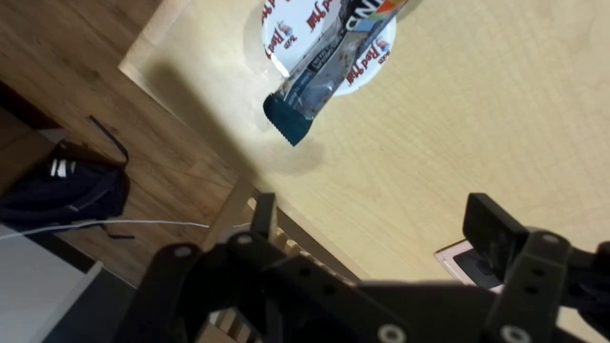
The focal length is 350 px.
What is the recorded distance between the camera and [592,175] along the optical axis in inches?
14.52

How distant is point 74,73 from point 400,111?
1.39 m

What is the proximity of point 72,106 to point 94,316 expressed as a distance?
1.28 meters

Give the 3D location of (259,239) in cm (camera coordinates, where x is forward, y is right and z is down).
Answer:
(11.7, -1.6, 2.2)

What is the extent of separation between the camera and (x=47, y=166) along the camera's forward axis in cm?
145.8

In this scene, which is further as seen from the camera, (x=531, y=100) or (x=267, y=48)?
(x=531, y=100)

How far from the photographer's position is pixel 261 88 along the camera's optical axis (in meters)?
0.38

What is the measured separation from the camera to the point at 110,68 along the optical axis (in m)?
1.28

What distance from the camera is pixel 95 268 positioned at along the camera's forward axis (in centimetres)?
209.9

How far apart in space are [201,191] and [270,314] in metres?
1.55

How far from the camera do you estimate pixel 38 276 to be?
189.9cm

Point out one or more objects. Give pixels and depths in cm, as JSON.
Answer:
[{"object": "yoghurt", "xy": [290, 30], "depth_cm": 25.6}, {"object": "packet", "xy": [329, 66], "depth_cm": 23.9}]

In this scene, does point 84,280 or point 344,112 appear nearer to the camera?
point 344,112

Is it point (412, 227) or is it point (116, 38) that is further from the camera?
point (116, 38)

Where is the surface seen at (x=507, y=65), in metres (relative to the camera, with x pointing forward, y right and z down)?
(0.321, 0.184, -0.098)

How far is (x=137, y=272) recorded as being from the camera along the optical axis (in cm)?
208.7

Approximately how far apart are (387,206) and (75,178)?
1.50 m

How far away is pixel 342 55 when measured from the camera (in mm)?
235
